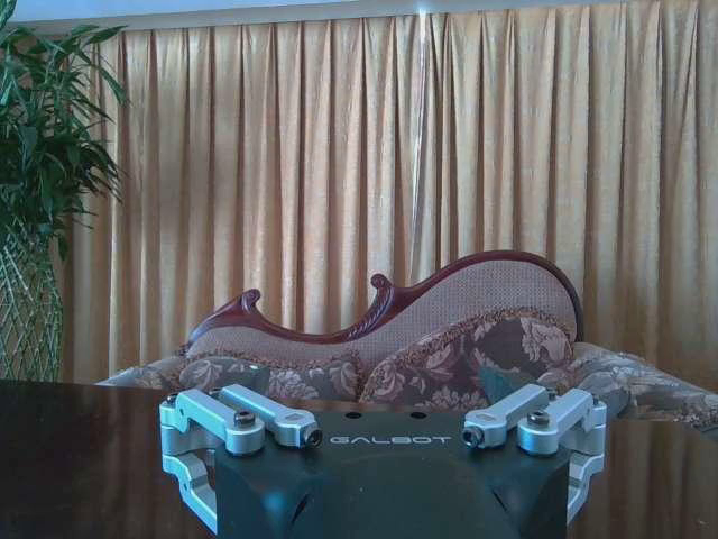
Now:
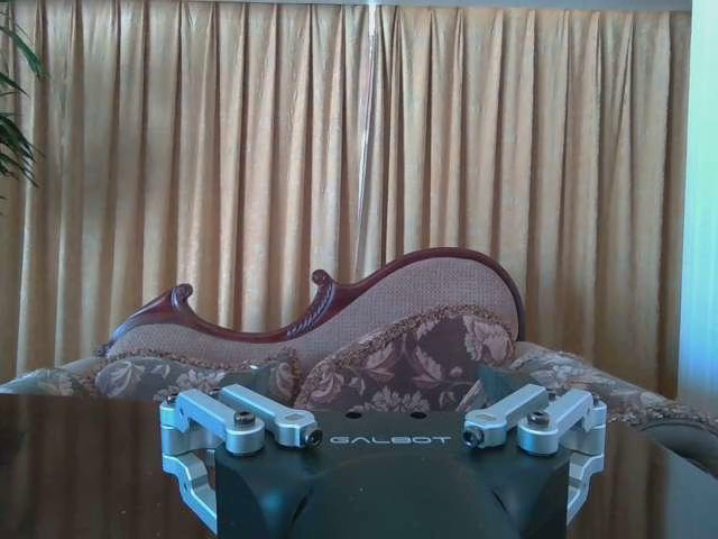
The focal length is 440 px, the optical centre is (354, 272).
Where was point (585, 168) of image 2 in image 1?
[645, 165]
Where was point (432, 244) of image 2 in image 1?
[486, 247]
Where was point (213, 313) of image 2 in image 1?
[278, 316]
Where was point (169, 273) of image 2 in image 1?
[238, 278]
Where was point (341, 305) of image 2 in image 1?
[399, 308]
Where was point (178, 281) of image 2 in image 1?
[246, 286]
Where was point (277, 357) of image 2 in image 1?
[341, 357]
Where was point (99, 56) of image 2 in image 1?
[171, 82]
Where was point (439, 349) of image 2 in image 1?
[496, 350]
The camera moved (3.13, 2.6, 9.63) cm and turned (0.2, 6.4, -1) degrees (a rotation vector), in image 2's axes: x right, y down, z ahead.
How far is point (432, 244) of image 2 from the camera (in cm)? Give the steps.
Match in image 1: (486, 247)
Lens distortion: small
Without the rotation = (486, 247) rotated by (-0.2, -6.4, 1) degrees = (434, 251)
Disparity in y = 251 - 244 = 7 px, too small to triangulate
Estimated depth ≈ 229.6 cm
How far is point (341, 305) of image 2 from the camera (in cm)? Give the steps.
Match in image 1: (399, 308)
Lens distortion: small
Without the rotation = (399, 308) rotated by (-0.2, -6.4, 1) degrees = (349, 310)
Disparity in x = 349 - 341 = 8 px, too small to triangulate
Estimated depth ≈ 174.9 cm
